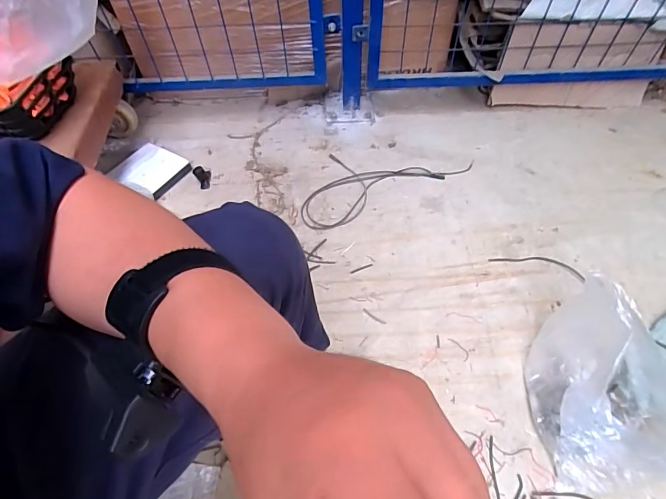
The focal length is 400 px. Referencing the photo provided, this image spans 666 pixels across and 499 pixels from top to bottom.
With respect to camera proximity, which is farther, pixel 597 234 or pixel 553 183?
pixel 553 183

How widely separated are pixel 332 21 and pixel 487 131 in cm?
49.5

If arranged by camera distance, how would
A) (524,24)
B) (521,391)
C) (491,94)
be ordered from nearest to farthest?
(521,391) → (524,24) → (491,94)

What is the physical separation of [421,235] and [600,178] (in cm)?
49.8

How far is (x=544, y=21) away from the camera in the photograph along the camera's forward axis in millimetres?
968

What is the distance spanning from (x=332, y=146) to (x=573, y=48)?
2.166ft

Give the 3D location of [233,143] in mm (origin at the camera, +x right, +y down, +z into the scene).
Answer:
(-276, -293, 1126)

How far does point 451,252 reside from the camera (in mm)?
895

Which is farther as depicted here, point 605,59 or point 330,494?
point 605,59

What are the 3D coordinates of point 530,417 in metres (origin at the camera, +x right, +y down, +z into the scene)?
(0.341, 0.291, 0.699)

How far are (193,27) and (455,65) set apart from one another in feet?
2.243

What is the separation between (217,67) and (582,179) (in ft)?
3.330

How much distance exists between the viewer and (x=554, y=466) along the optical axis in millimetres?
639

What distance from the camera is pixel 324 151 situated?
3.622 ft

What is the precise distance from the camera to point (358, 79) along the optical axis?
110.6 centimetres

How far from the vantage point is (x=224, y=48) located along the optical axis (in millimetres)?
1095

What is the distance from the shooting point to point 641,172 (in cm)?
100.2

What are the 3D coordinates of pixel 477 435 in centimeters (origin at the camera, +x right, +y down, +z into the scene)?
(24.5, 31.5, 68.6)

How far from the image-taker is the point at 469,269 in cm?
86.9

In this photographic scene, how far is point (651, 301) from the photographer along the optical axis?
81.4 cm

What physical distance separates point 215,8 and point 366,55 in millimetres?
399

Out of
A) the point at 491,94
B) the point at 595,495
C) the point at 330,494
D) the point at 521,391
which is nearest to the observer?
the point at 330,494

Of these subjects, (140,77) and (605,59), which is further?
(140,77)
